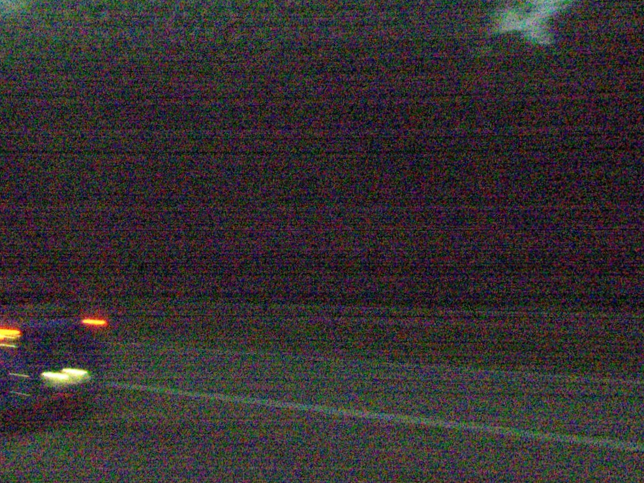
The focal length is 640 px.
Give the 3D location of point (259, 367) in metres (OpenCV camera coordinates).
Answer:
(-0.97, 1.86, 9.74)

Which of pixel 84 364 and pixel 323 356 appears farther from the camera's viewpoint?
pixel 323 356

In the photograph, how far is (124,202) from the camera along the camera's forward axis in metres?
23.8

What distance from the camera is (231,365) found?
983 cm

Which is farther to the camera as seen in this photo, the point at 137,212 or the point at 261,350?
the point at 137,212

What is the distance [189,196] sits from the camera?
23007 mm

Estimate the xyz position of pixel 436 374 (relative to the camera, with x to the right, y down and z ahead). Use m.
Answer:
(1.60, 1.84, 9.45)

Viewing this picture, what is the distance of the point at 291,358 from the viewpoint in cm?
1085

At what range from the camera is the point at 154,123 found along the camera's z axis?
1027 inches

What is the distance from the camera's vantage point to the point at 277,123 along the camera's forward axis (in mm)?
21880

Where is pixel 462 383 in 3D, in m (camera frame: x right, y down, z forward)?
(1.80, 1.80, 8.75)

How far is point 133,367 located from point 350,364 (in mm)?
5349

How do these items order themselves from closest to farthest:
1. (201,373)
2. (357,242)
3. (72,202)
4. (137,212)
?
1. (201,373)
2. (357,242)
3. (137,212)
4. (72,202)

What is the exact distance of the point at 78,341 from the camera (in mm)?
5092

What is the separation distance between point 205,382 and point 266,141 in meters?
13.5

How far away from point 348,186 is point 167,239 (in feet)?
32.1

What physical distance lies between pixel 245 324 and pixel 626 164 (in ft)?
81.8

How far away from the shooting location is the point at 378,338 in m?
11.5

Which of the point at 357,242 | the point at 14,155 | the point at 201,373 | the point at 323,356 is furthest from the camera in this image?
the point at 14,155

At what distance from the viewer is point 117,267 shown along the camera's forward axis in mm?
21003

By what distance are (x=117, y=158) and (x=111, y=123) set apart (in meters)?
2.37

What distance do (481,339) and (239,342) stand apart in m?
4.33

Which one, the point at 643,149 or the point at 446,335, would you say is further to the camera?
the point at 643,149
